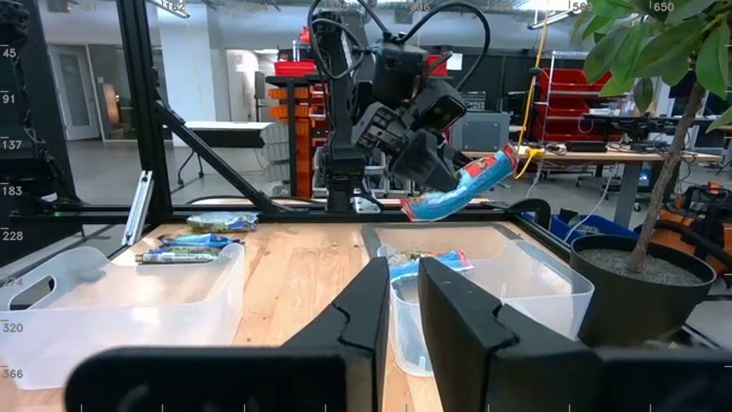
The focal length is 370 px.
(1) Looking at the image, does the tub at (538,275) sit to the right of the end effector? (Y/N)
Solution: Y
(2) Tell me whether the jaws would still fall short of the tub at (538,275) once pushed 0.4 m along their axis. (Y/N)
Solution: N
